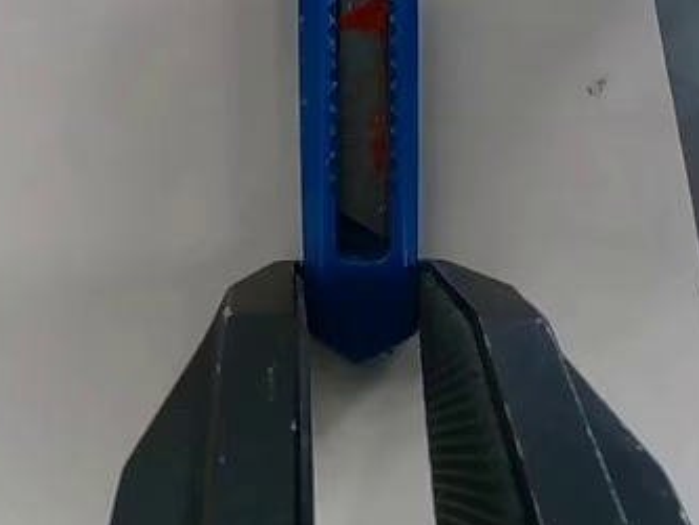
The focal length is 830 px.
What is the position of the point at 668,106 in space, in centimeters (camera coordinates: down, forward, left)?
(-2.1, 11.0, -4.2)

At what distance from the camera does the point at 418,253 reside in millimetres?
104

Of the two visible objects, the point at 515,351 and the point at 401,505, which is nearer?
the point at 515,351

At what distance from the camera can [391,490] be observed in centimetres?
10.0

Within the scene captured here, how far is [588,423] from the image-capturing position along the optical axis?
2.70 inches

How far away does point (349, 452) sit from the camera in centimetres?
10.1

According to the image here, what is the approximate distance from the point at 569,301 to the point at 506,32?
0.117 ft

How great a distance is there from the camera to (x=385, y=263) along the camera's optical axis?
9.6 cm

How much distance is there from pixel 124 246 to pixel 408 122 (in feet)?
0.122

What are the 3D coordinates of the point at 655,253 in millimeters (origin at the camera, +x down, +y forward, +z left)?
(-1, 107, -39)

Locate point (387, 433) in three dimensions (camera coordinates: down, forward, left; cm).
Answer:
(2.1, 10.1, -0.4)

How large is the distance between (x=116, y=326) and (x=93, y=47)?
0.115 ft

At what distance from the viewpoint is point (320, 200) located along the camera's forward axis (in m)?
0.097

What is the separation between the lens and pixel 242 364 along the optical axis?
0.072 metres

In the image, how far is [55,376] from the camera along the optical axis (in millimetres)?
98

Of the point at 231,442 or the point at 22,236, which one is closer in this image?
the point at 231,442

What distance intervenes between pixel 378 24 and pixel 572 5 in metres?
0.026

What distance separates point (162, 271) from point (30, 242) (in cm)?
1.7

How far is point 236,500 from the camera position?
62 millimetres

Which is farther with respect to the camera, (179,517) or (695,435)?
(695,435)
